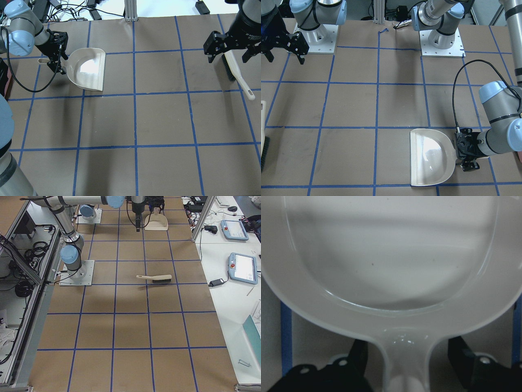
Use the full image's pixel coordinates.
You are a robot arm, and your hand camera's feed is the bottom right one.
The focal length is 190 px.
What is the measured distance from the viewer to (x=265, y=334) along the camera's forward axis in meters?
0.17

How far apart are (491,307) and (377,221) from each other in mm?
128

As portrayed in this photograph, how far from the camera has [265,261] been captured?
5.54 inches

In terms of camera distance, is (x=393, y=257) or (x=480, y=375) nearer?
(x=480, y=375)

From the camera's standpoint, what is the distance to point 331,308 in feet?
0.52

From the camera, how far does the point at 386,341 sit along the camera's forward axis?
0.13 m

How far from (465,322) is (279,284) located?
14.5 centimetres

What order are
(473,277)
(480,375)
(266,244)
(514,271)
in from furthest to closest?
(473,277)
(514,271)
(266,244)
(480,375)

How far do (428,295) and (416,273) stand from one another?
2.5 cm

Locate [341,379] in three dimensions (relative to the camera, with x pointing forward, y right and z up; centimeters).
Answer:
(9.3, -2.6, -4.2)

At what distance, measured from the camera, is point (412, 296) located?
187mm

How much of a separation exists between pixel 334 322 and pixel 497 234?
0.578 feet

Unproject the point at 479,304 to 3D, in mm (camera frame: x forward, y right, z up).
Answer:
(168, 74, -10)

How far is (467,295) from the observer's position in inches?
7.23

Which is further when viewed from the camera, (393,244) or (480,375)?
(393,244)

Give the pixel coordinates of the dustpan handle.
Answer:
[403, 359]

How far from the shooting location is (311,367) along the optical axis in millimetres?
100

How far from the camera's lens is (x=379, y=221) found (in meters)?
0.18
